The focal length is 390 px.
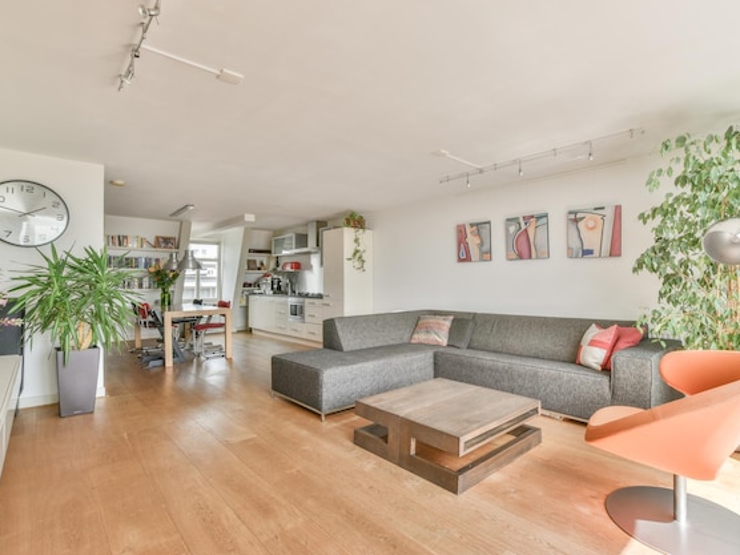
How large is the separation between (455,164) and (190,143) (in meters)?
2.41

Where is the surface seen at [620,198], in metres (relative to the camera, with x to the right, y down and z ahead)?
(2.42, -0.76, 3.70)

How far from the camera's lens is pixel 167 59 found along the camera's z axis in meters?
2.07

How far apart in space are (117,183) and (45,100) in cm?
217

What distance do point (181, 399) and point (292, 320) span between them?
143 inches

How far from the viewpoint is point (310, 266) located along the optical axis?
789cm

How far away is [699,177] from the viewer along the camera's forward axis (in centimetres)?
243

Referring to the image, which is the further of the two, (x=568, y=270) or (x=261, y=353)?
(x=261, y=353)

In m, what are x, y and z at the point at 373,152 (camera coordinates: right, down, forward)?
(0.03, -1.13, 3.56)

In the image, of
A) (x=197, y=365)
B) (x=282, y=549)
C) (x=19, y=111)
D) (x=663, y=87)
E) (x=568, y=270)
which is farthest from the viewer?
(x=197, y=365)

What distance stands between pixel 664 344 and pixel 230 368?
467cm

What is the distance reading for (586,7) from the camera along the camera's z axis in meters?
1.63

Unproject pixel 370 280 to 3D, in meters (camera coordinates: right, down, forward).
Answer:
(0.02, 0.04, 6.57)

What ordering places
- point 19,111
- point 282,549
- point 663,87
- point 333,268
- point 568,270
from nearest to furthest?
point 282,549 → point 663,87 → point 19,111 → point 568,270 → point 333,268

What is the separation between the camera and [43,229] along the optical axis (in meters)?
3.65

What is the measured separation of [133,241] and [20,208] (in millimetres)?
4126

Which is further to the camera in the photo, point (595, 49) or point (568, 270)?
point (568, 270)

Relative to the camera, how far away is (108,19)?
1.78 meters

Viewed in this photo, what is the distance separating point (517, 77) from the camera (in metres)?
2.21

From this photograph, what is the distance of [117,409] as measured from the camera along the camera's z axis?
355 cm

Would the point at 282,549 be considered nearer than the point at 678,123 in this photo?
Yes

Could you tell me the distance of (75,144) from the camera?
11.0 ft

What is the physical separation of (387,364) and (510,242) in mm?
2140
